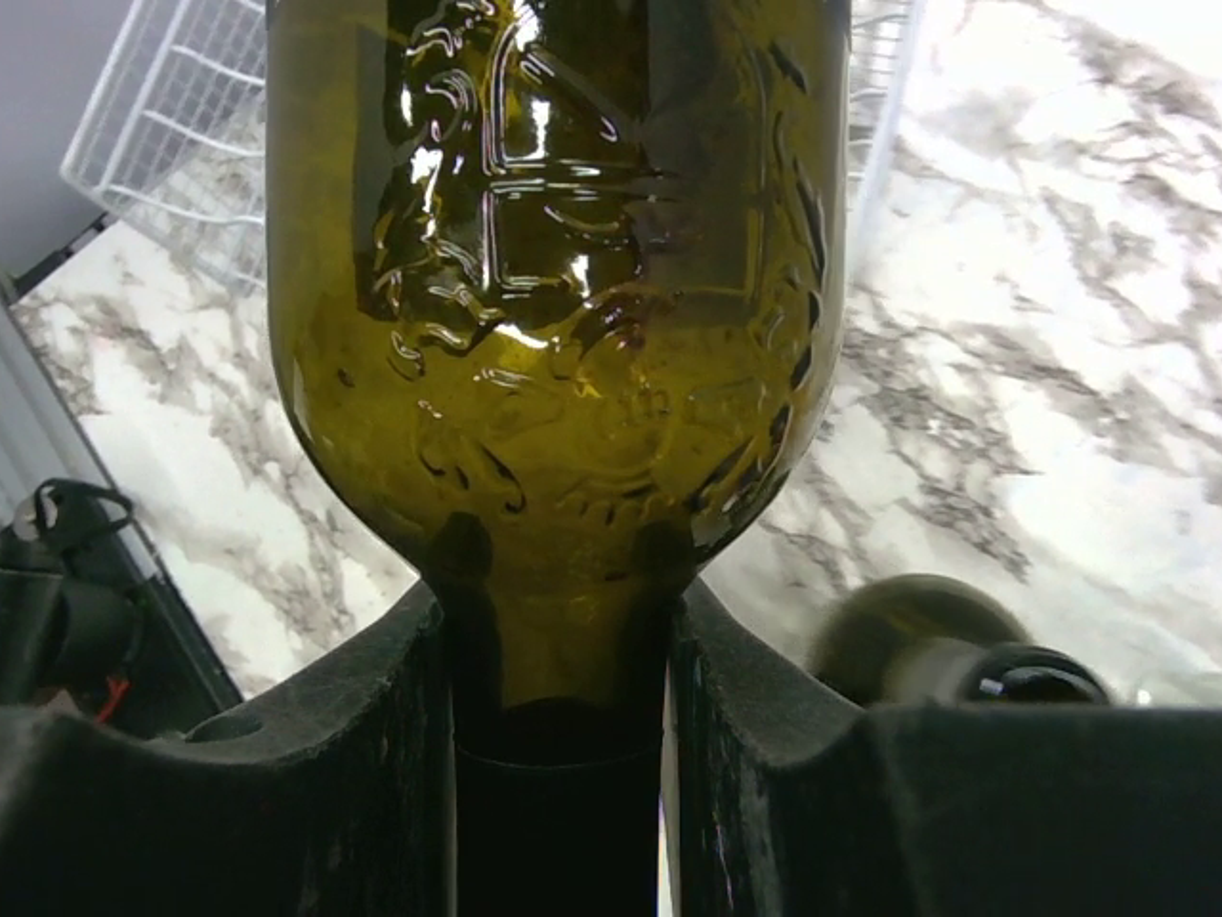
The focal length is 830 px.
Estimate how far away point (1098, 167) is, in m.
0.46
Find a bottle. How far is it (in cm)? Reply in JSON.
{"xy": [552, 287], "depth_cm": 10.0}
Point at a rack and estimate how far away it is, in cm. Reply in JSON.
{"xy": [178, 98], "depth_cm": 55.3}
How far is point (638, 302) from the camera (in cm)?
10.3
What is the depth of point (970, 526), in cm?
43.2
